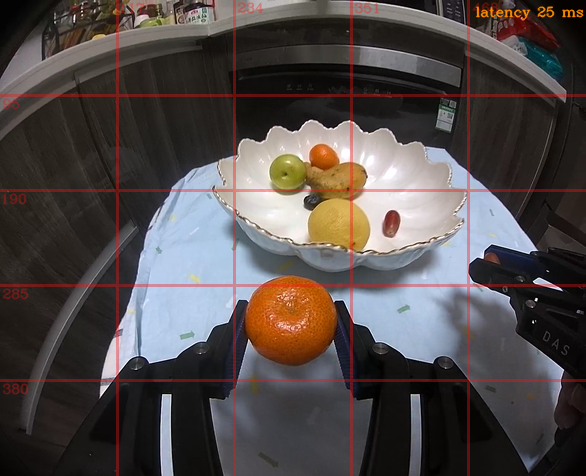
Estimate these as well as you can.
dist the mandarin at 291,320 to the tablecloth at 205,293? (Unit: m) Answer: 0.137 m.
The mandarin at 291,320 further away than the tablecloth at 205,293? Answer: No.
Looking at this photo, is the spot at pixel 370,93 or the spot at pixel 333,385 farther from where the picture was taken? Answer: The spot at pixel 370,93.
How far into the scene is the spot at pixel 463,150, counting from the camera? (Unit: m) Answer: 0.399 m.
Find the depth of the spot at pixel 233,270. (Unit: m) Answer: 0.218 m.
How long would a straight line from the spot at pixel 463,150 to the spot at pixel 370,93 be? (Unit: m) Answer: 0.274 m.
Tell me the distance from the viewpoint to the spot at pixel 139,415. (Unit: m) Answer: 0.041 m.
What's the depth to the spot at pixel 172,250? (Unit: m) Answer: 0.235 m.
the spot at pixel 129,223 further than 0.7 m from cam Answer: No.
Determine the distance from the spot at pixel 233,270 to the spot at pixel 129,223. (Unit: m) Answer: 0.336 m.
